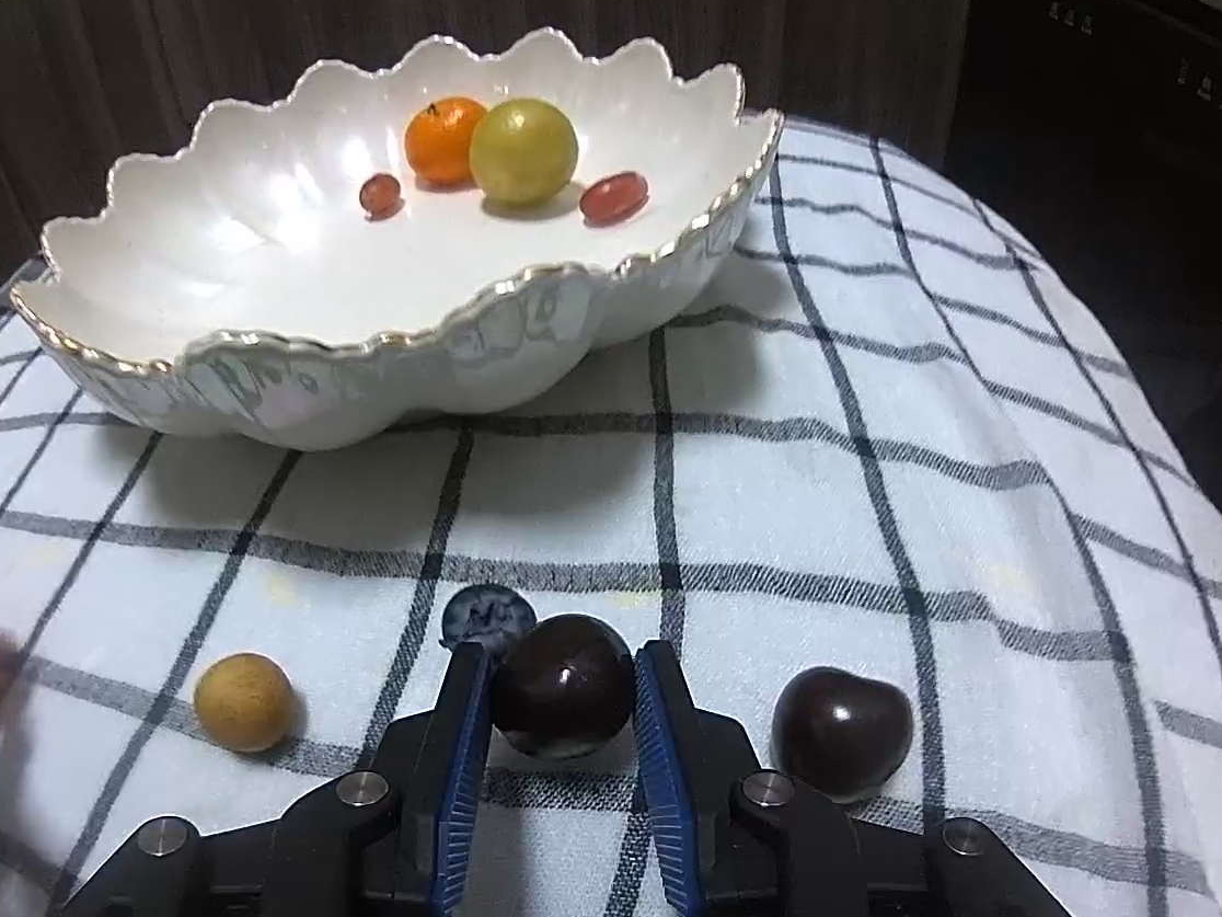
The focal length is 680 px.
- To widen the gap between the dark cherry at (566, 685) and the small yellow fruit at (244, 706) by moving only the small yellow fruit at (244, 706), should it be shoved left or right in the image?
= left
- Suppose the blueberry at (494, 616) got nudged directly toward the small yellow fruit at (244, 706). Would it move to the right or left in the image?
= left
